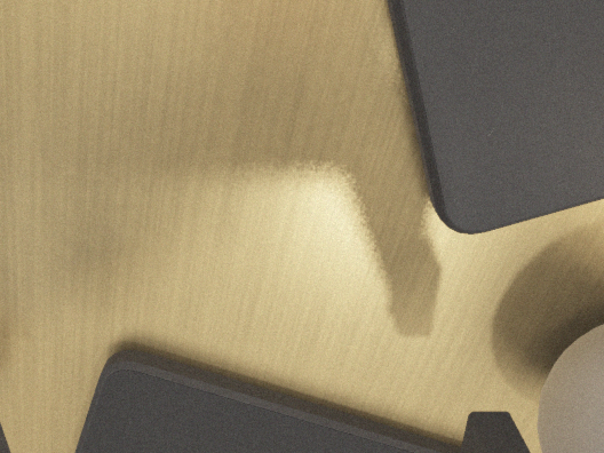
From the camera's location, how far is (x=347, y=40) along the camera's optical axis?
0.390 ft

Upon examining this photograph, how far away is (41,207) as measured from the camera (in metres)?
0.134

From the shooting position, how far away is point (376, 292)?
0.151 m

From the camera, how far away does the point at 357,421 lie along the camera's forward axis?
0.556ft

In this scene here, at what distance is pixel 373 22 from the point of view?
0.385 ft

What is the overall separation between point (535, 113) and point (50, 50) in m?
0.112

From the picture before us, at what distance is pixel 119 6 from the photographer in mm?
113

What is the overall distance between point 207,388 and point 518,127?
11.2cm

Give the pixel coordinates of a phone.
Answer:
(243,447)

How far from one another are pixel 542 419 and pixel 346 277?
6.5cm

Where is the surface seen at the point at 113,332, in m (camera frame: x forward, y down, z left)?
(0.154, 0.032, 0.058)

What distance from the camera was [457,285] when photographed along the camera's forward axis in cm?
15.1

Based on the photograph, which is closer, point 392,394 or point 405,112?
point 405,112

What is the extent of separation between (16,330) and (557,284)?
162 millimetres

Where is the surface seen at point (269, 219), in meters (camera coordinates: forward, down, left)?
(0.139, -0.002, 0.009)

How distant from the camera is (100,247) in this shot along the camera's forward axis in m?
0.140
